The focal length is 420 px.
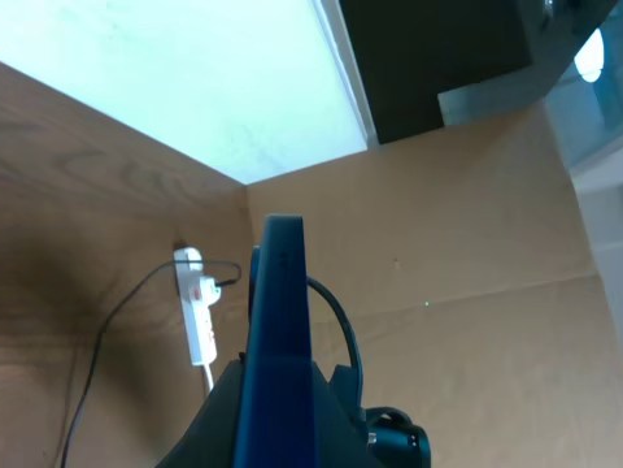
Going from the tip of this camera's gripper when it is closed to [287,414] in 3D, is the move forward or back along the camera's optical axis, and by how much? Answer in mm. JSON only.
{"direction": "back", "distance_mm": 26}

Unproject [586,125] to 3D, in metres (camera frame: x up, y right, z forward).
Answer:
(0.772, 1.946, 3.155)

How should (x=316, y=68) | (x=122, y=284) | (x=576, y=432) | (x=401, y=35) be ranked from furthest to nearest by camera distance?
1. (x=576, y=432)
2. (x=401, y=35)
3. (x=316, y=68)
4. (x=122, y=284)

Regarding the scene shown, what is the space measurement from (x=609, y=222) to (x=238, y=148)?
325.5 centimetres

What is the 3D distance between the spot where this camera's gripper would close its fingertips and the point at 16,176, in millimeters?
489

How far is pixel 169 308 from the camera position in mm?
691

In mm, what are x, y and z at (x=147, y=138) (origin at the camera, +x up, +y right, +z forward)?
(173, -297, 739)

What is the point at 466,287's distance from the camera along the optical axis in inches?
39.65

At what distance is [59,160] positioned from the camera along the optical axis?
51.7 cm

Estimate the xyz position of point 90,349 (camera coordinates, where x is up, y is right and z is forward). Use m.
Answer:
(-0.143, -0.275, 0.501)

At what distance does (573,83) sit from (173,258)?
11.363ft

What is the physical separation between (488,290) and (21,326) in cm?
91.2

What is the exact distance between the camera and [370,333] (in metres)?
1.07

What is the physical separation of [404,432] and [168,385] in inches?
17.98

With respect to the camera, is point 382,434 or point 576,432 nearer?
point 382,434

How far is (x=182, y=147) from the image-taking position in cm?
83.1

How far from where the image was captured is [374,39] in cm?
72.2

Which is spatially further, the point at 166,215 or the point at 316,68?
the point at 166,215

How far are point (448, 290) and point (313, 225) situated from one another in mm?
366

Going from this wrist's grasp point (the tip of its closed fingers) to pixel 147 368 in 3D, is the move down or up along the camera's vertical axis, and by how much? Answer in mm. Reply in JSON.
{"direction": "down", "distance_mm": 164}

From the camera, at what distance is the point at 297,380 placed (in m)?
0.07

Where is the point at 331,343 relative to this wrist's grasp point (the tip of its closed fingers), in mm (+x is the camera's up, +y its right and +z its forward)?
(-249, 58, 1000)

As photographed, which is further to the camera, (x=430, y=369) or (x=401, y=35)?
(x=430, y=369)

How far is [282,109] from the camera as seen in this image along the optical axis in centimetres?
75.5

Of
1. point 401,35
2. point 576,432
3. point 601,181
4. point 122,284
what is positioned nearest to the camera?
point 122,284

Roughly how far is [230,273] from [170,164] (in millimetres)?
291

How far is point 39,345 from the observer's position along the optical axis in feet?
1.41
